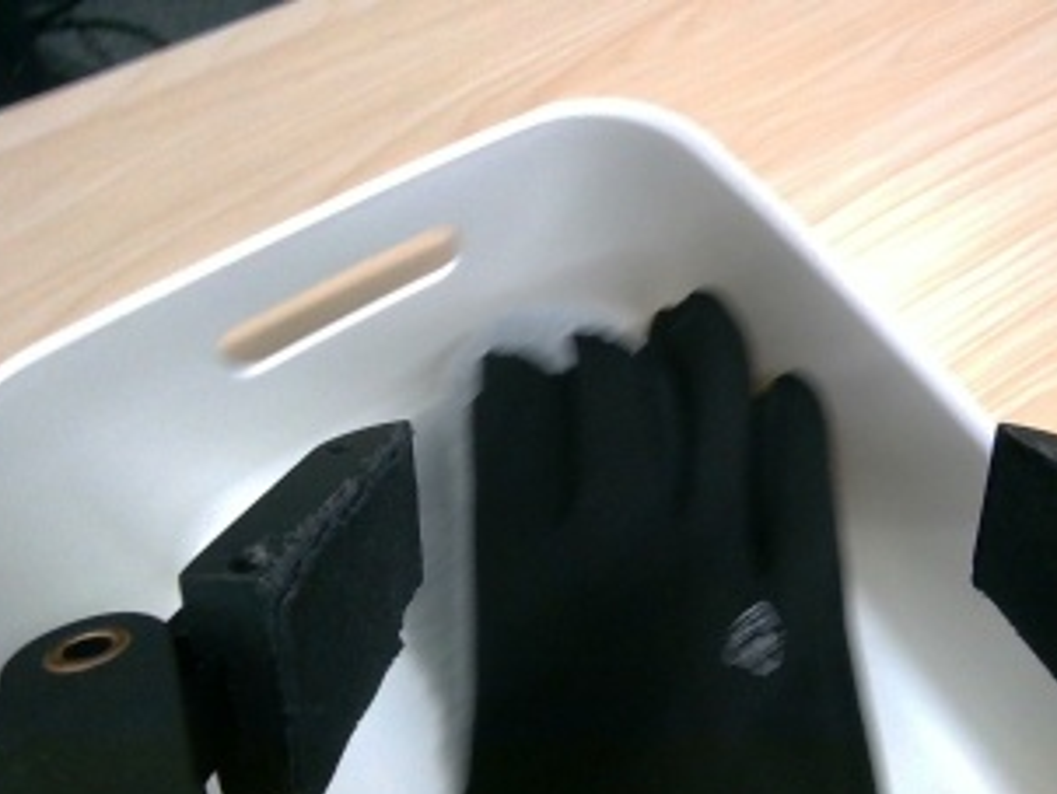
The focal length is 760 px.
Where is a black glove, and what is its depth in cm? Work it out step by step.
Location: (666, 708)
Edges: (477, 564), (838, 564)
Size in the image = 838 - 477 = 361 px
Actual size ≈ 10.3 cm
Distance from the camera = focal length × actual size / size in the image = 760 × 10.3 / 361 = 21.7 cm
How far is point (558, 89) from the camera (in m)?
0.336
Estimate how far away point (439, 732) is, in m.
0.230
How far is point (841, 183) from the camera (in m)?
0.319
